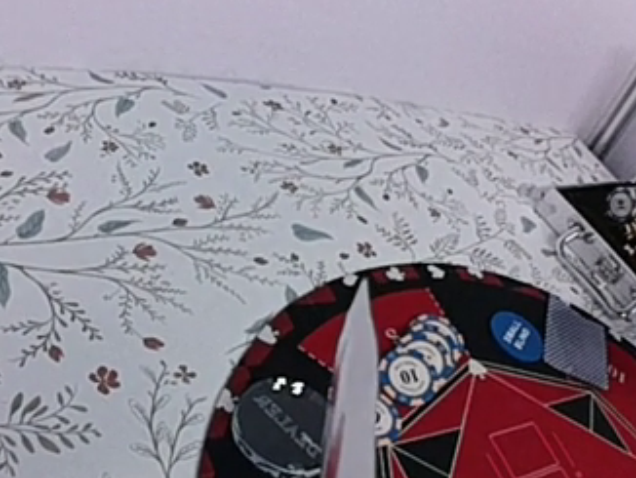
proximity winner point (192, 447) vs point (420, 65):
Point (192, 447)
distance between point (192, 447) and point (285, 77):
42.7 cm
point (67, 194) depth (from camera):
43.0 cm
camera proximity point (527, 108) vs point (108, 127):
Point (108, 127)
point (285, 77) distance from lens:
65.5 cm
